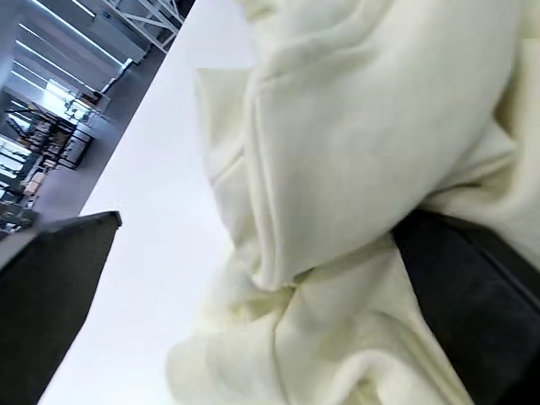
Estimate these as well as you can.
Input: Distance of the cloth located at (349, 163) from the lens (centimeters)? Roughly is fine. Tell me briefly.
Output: The camera is separated from the cloth located at (349, 163) by 6 centimeters.
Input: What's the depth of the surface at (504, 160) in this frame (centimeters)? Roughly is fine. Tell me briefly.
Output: From the viewpoint of this photo, the surface at (504, 160) is 6 centimeters away.
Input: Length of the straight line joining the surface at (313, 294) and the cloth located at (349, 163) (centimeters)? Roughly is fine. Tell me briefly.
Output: The Euclidean distance from the surface at (313, 294) to the cloth located at (349, 163) measures 4 centimeters.
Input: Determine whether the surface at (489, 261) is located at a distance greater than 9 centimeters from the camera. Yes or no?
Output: no
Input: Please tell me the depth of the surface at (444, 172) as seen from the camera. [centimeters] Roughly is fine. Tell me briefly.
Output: The range from the camera to the surface at (444, 172) is 6 centimeters.
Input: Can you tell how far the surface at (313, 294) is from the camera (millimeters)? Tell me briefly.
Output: Relative to the camera, the surface at (313, 294) sits at a depth of 79 millimeters.
